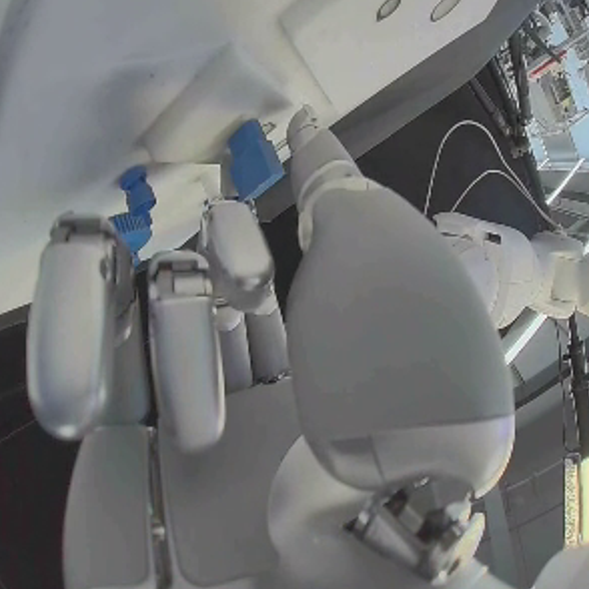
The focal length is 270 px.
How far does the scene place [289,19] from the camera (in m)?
0.070

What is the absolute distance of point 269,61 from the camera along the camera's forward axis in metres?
0.089

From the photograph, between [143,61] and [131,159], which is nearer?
[143,61]

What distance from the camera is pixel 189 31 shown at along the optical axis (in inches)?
2.20

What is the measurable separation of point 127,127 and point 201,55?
0.035 metres

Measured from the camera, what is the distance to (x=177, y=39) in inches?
2.21

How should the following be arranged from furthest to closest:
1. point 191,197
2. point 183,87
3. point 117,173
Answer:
point 191,197
point 117,173
point 183,87

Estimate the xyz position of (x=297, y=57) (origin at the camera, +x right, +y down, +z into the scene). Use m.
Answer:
(0.001, -0.081, 0.096)

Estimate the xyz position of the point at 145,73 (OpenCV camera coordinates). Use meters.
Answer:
(-0.045, -0.050, 0.060)

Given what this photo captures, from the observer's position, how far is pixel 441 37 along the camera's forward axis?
13.4 cm

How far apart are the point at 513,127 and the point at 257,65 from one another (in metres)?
0.746

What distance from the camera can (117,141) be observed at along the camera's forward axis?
0.262 ft

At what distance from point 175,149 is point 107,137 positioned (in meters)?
0.030

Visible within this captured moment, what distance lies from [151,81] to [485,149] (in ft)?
2.544

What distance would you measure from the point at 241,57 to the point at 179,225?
183 millimetres

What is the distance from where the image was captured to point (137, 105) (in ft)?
0.231

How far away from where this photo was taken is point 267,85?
0.098m

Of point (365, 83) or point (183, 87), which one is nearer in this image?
point (183, 87)

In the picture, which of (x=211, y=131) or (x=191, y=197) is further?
(x=191, y=197)

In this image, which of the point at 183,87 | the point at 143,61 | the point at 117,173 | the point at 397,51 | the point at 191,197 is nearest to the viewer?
the point at 143,61

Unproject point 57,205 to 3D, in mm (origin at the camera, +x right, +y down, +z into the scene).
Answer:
(-101, -24, 86)

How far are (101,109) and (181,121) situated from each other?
0.031 m

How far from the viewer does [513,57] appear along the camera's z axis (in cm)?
40.2
